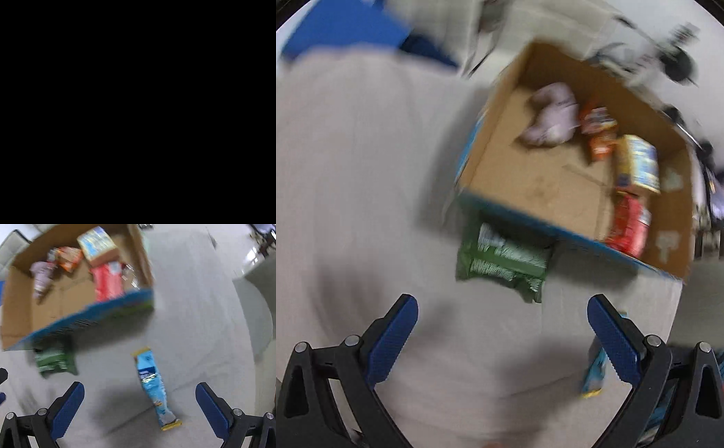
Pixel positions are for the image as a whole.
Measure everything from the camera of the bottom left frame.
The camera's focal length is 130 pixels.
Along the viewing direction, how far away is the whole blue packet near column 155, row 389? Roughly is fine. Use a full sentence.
The whole blue packet near column 155, row 389 sits 22 cm from the camera.

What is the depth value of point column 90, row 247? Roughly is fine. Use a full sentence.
The distance between the lens and point column 90, row 247 is 23 cm.

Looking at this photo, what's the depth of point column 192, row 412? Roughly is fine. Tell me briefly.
The depth of point column 192, row 412 is 22 cm.

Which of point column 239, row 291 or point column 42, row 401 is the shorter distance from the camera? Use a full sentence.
Weighing point column 239, row 291 against point column 42, row 401 for camera distance, the nearer is point column 42, row 401.

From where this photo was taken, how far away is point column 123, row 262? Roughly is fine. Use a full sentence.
In this image, the depth of point column 123, row 262 is roughly 27 cm.

